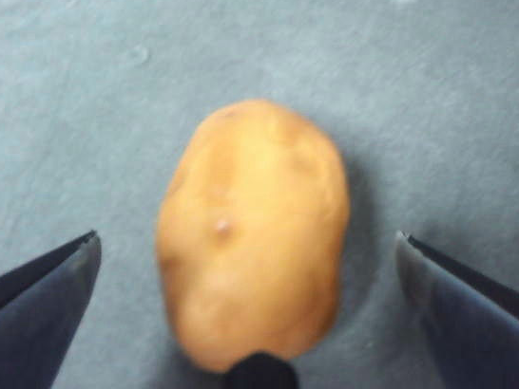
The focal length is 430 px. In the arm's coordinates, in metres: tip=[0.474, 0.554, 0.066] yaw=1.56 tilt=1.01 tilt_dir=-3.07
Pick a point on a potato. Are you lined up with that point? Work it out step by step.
Potato: pixel (253, 232)
Where the gripper would land if lowered vertically: (255, 242)
Error right in the picture ≈ 0.001 m
Error up in the picture ≈ -0.003 m
Picture right, in the arm's axes = (cos(yaw), sin(yaw)) = (cos(1.56), sin(1.56)) = (0.011, 1.000)
Picture up, in the arm's axes = (-sin(yaw), cos(yaw)) = (-1.000, 0.011)
Move = error right × picture right + error up × picture up = 0.001 × (0.011, 1.000) + (-0.003) × (-1.000, 0.011) = (0.003, 0.001) m
Goal = tip + move = (0.474, 0.554) + (0.003, 0.001) = (0.477, 0.555) m
Length of the move = √(0.003² + 0.001²) = 0.003 m
Lined up (within 0.02 m)? 0.003 < 0.02, so yes
